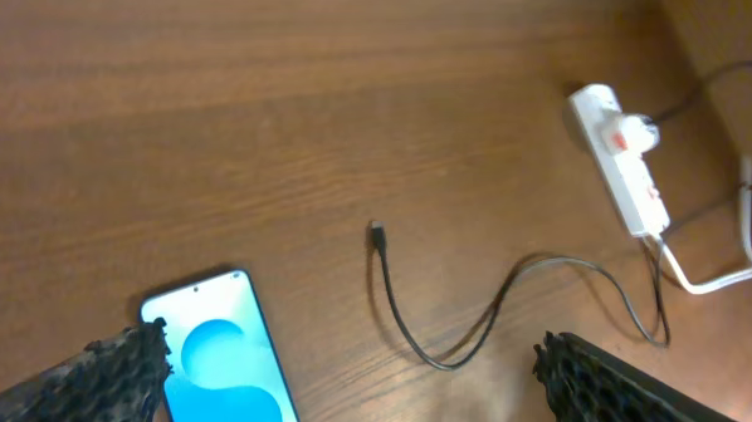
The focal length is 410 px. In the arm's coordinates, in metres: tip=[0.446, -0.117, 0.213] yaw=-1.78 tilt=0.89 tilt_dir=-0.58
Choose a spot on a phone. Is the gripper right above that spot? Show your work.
Phone: at (228, 394)
Spot straight below the gripper: (231, 355)
Error right in the image ≈ 0.001 m
Error up in the image ≈ -0.025 m
Image right, in the arm's axes = (cos(yaw), sin(yaw)) = (cos(-1.78), sin(-1.78)) = (-0.208, -0.978)
Image up, in the arm's axes = (-sin(yaw), cos(yaw)) = (0.978, -0.208)
Move = error right × image right + error up × image up = 0.001 × (-0.208, -0.978) + (-0.025) × (0.978, -0.208) = (-0.025, 0.004) m
Target = tip + move = (0.446, -0.117) + (-0.025, 0.004) = (0.421, -0.113) m
Length of the move = √((-0.025)² + 0.004²) = 0.025 m
Lined up (within 0.02 m)? 0.025 ≥ 0.02, so no
